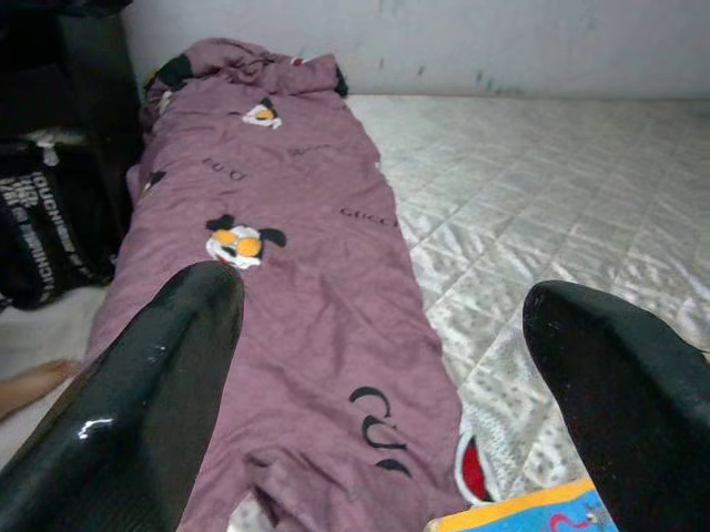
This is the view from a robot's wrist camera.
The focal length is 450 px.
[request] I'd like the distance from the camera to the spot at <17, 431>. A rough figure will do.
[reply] 0.84 metres
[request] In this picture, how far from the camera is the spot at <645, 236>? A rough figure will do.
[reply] 0.80 metres
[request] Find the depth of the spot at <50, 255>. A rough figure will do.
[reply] 1.00 metres
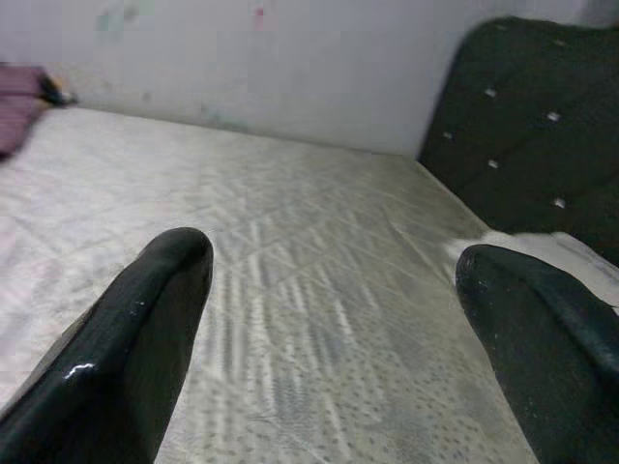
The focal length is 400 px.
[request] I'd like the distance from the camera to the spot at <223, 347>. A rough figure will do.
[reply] 0.57 metres
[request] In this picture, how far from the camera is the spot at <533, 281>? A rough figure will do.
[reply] 0.08 metres
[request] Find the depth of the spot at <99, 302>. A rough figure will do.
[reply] 0.07 metres
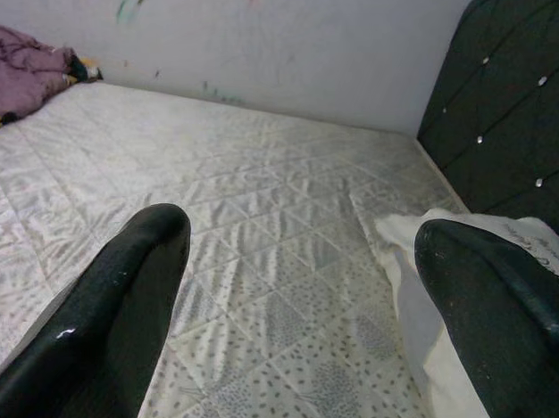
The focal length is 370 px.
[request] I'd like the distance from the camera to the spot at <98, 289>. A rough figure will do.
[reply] 0.06 metres
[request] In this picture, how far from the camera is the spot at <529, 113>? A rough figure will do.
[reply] 0.80 metres
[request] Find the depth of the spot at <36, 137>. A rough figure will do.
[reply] 0.94 metres
